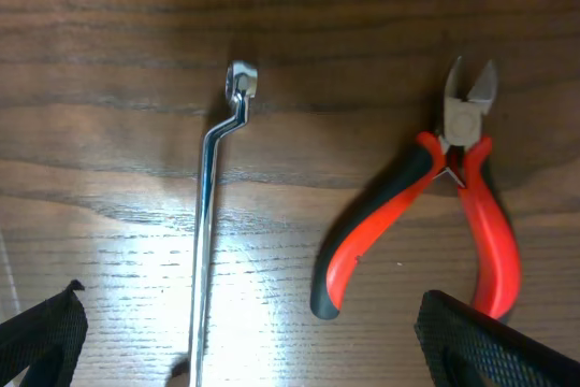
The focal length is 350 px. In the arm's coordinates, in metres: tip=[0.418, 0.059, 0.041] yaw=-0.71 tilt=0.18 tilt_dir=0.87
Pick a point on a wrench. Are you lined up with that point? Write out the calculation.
Wrench: at (206, 215)
Where the gripper would land: (248, 245)
Error right in the picture ≈ -0.017 m
Error up in the picture ≈ 0.013 m
Picture right, in the arm's axes = (cos(yaw), sin(yaw)) = (cos(-0.71), sin(-0.71)) = (0.758, -0.652)
Picture up, in the arm's axes = (-sin(yaw), cos(yaw)) = (0.652, 0.758)
Move = error right · picture right + error up · picture up = -0.017 · (0.758, -0.652) + 0.013 · (0.652, 0.758) = (-0.004, 0.021) m
New position = tip + move = (0.418, 0.059) + (-0.004, 0.021) = (0.414, 0.080) m
Distance to move = √((-0.004)² + 0.021²) = 0.021 m
Lined up (within 0.02 m)? 0.021 ≥ 0.02, so no
